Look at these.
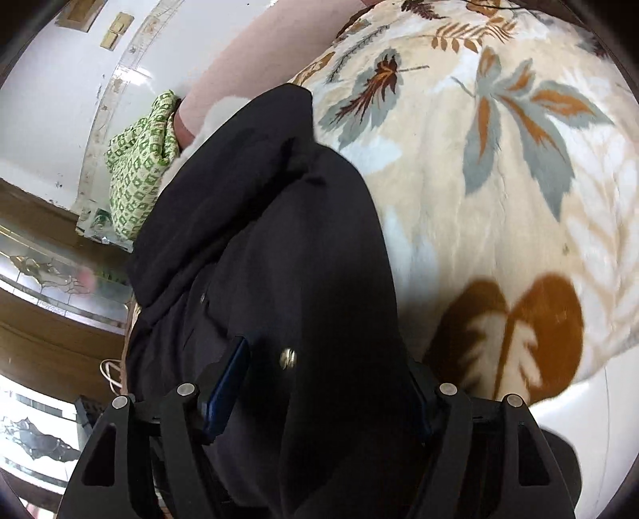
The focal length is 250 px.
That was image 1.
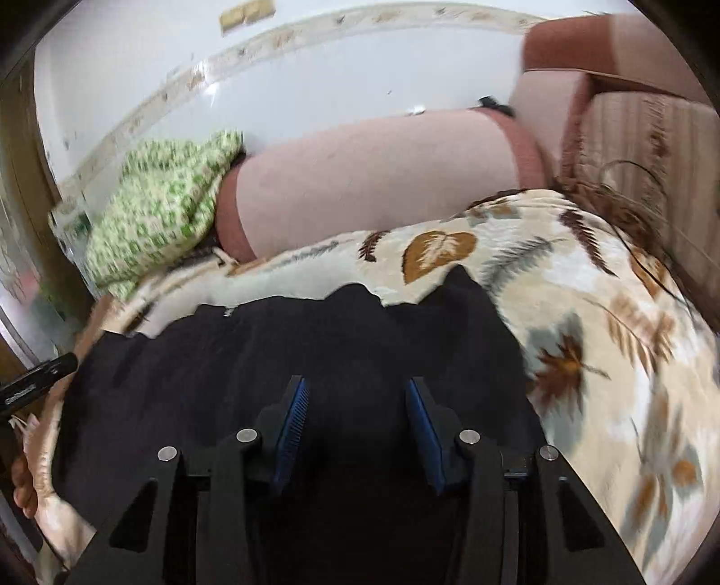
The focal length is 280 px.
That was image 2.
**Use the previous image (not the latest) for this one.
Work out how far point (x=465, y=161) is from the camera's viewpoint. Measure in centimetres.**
11.3 centimeters

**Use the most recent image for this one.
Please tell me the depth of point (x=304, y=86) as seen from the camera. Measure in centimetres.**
58.8 centimeters

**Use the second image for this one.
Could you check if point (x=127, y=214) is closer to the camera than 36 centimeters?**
no

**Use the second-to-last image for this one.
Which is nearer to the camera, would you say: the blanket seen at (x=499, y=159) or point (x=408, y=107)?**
the blanket seen at (x=499, y=159)

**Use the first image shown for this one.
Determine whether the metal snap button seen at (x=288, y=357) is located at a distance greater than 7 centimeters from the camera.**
yes

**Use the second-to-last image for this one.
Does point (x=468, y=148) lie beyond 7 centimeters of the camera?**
yes

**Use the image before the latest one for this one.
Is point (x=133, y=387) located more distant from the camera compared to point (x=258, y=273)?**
yes

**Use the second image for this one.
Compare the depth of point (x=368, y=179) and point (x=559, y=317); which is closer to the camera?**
point (x=559, y=317)

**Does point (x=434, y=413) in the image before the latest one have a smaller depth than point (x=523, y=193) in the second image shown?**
yes

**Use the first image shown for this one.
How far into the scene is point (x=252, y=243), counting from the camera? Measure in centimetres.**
18.0 centimeters

